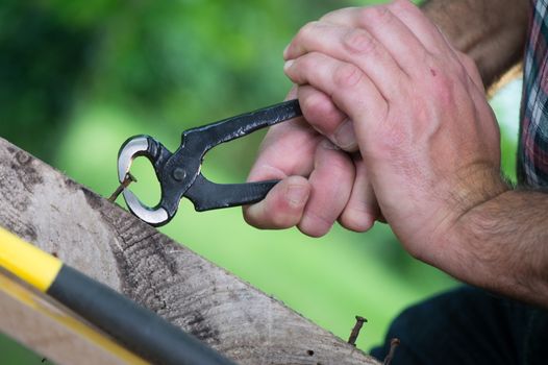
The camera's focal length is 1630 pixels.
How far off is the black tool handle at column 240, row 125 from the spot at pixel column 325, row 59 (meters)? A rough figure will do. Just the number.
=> 0.06
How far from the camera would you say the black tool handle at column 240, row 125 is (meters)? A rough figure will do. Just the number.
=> 0.85
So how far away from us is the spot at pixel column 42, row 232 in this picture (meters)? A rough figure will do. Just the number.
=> 0.72
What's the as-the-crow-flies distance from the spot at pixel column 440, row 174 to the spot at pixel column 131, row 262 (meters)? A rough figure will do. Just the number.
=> 0.18
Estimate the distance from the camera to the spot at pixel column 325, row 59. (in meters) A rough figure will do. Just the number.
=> 0.85
